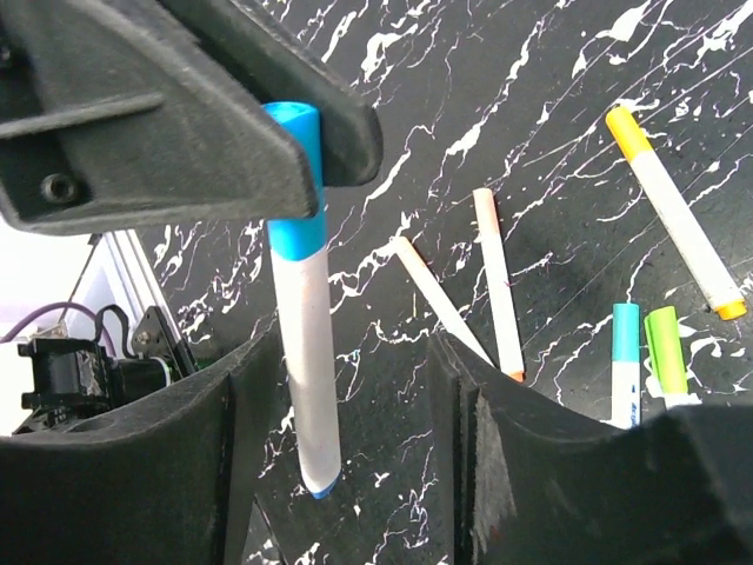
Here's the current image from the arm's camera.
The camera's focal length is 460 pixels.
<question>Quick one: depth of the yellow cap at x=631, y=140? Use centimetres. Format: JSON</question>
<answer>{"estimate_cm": 24.3}</answer>
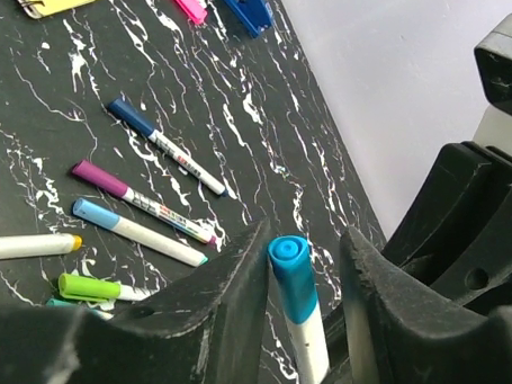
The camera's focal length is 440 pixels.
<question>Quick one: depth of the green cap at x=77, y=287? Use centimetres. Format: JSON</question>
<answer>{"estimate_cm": 28.3}</answer>
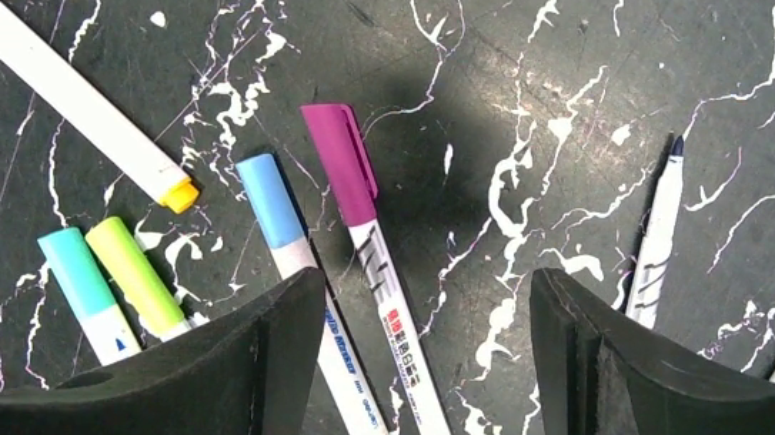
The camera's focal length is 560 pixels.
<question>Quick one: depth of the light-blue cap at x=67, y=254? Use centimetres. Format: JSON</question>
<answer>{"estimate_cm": 18.5}</answer>
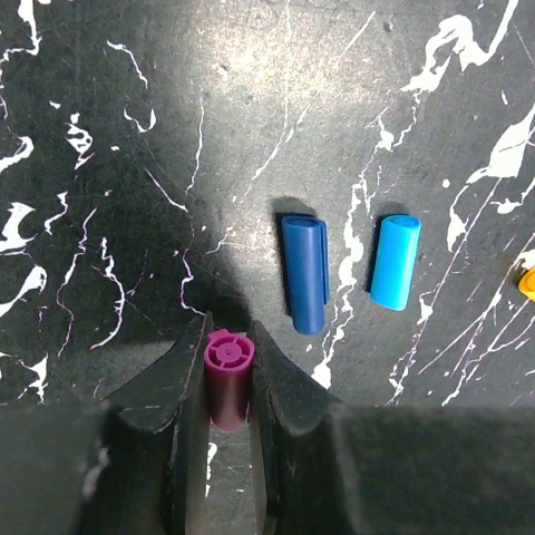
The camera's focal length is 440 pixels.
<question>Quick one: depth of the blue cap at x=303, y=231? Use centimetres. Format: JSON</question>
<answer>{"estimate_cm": 12.8}</answer>
